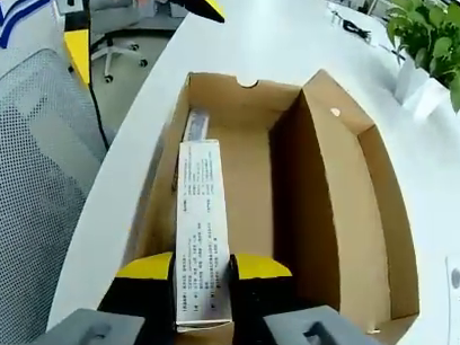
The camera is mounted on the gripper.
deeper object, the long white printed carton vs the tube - The tube.
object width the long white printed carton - 27 millimeters.
